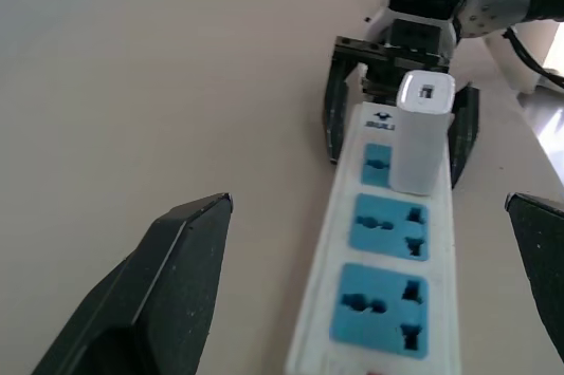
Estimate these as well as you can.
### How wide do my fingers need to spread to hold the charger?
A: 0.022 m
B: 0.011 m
A

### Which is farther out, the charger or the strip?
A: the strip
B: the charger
B

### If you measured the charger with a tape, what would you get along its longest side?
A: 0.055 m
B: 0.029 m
A

